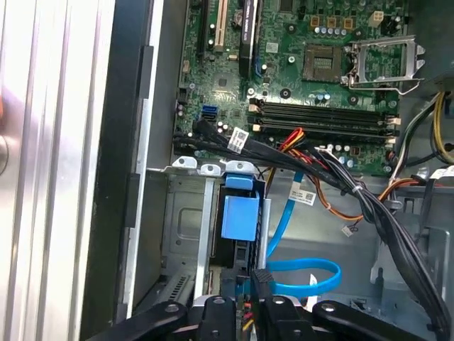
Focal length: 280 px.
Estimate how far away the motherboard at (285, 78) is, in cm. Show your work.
Actual size ≈ 23.4 cm
Edge pixels: (181, 69), (392, 88)
Size in the image = √((392 - 181)² + (88 - 69)²) = 212 px
Depth = focal length × actual size / size in the image = 280 × 23.4 / 212 = 30.9 cm
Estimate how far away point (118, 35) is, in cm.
16.2
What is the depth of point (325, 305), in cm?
10.8
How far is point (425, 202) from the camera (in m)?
0.237
